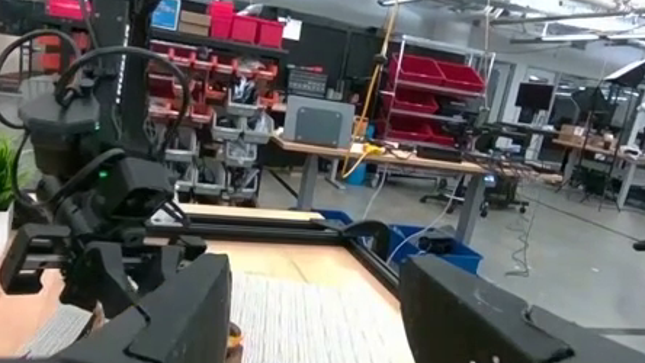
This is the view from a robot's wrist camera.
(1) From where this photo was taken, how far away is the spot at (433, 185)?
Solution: approximately 5.01 metres
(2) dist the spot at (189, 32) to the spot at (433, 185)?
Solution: approximately 3.44 metres
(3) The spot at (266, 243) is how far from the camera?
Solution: approximately 0.77 metres
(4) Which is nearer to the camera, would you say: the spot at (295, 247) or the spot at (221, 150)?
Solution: the spot at (295, 247)
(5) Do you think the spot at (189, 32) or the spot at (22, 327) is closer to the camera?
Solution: the spot at (22, 327)
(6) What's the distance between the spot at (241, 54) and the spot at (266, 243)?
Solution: approximately 1.63 metres
